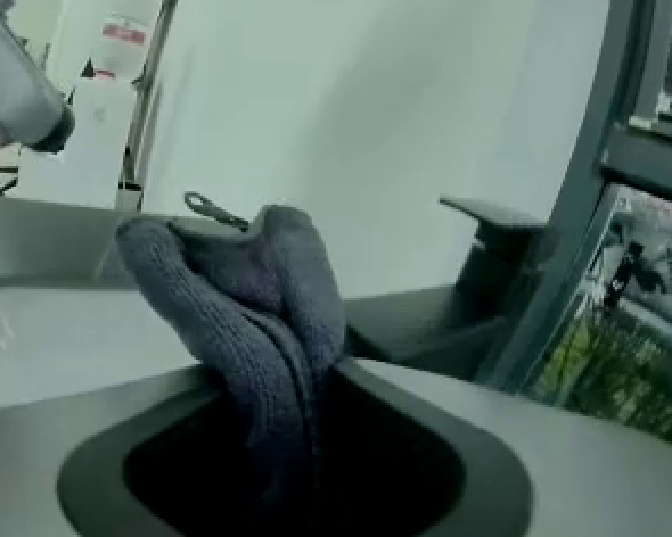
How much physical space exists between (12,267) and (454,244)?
439mm

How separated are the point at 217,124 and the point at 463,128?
2.519 feet

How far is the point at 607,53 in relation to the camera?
14.14 inches

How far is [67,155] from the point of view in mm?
1185

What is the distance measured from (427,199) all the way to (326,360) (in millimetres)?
285

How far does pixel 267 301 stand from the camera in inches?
4.27

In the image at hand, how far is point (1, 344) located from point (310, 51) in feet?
1.967

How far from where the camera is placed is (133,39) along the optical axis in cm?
114.2

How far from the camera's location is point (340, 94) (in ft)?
1.514

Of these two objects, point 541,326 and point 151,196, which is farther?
point 151,196

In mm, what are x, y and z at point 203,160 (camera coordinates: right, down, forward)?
(-396, -315, 943)

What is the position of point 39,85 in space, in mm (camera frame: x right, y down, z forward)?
(-111, -63, 89)

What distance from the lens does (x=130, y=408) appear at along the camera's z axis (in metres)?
0.073

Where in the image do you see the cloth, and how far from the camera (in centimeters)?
(253,301), 10.8 centimeters

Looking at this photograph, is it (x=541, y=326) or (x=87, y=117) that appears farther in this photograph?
(x=87, y=117)

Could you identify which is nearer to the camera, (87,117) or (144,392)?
(144,392)

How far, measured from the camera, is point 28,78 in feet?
0.277

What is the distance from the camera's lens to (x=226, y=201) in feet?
2.528
